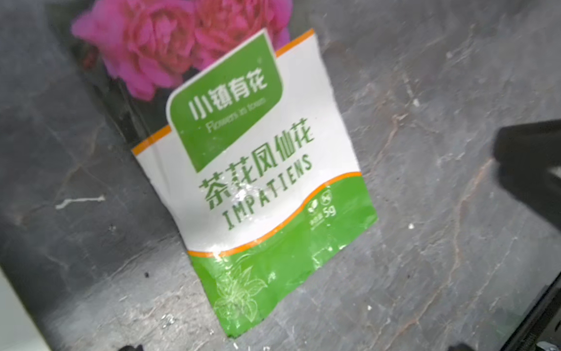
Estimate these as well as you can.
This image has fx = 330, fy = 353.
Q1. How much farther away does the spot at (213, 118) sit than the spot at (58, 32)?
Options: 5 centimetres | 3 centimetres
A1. 3 centimetres

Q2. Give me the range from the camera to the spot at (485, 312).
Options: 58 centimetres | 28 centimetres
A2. 28 centimetres

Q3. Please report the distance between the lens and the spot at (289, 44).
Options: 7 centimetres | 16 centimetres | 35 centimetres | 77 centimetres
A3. 16 centimetres

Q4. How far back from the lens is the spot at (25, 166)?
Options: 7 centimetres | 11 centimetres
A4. 11 centimetres

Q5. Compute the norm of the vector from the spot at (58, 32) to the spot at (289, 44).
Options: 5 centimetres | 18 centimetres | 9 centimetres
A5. 9 centimetres

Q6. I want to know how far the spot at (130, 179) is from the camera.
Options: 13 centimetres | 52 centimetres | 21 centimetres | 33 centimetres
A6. 13 centimetres

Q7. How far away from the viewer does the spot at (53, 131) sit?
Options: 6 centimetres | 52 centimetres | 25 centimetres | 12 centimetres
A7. 12 centimetres

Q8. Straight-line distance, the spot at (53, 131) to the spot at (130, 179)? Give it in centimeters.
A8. 3 centimetres

